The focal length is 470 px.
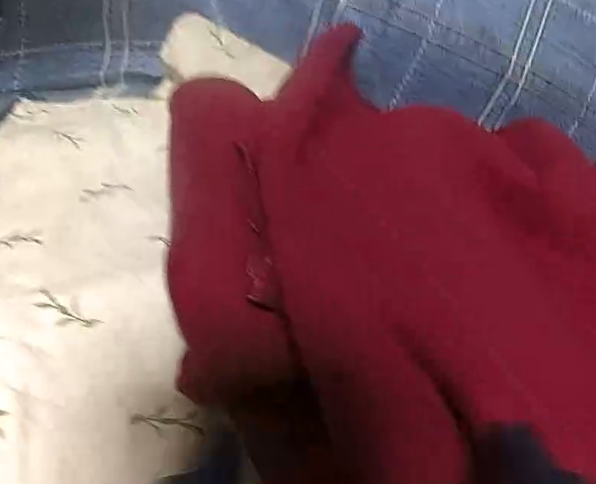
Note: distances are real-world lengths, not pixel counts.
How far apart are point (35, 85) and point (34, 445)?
25.3 cm

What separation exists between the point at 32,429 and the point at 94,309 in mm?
48

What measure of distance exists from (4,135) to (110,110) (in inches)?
2.53

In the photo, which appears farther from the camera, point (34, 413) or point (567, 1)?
point (567, 1)

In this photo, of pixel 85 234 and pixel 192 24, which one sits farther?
pixel 192 24

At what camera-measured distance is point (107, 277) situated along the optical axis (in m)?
0.17

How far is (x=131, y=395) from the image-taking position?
0.453 feet

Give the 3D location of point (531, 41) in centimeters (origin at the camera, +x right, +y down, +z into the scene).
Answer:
(12.0, -11.3, 21.5)

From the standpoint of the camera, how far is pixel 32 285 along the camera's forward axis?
0.16 metres

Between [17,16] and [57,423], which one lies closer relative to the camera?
[57,423]

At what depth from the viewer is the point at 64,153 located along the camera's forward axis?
213mm

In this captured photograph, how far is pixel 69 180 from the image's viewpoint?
20.0cm

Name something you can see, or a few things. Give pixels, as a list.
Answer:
- red garment [443, 283]

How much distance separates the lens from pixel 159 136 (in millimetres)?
238

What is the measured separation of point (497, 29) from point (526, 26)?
0.055 ft

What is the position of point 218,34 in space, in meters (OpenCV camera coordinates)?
(-0.052, -0.126, 0.263)

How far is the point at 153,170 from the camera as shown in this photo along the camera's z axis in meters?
0.22

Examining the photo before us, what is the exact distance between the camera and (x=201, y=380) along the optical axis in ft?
0.45
